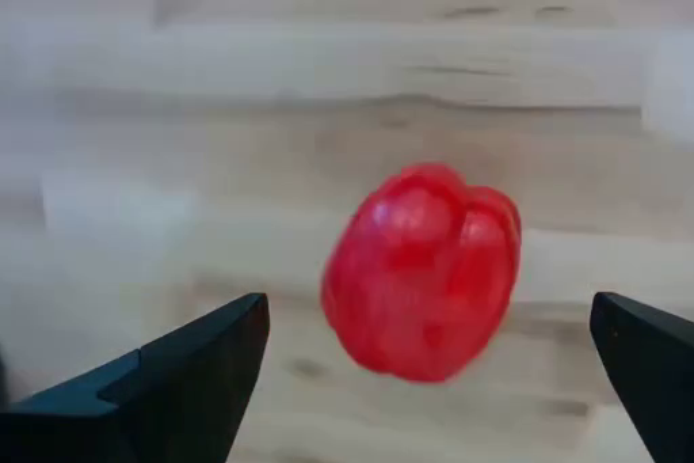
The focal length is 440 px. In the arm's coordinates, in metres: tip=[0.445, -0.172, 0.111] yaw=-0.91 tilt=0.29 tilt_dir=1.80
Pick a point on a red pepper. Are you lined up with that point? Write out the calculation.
Red pepper: at (420, 272)
Going straight down, the gripper lands at: (467, 263)
Gap right in the image ≈ -0.016 m
Gap up in the image ≈ -0.003 m
Image right, in the arm's axes = (cos(yaw), sin(yaw)) = (cos(-0.91), sin(-0.91)) = (0.614, -0.790)
Image up, in the arm's axes = (-sin(yaw), cos(yaw)) = (0.790, 0.614)
Move = gap right · image right + gap up · image up = -0.016 · (0.614, -0.790) + (-0.003) · (0.790, 0.614) = (-0.012, 0.011) m
New position = tip + move = (0.445, -0.172) + (-0.012, 0.011) = (0.433, -0.161) m
Length of the move = √((-0.012)² + 0.011²) = 0.016 m
Lined up (within 0.02 m)? 0.016 < 0.02, so yes
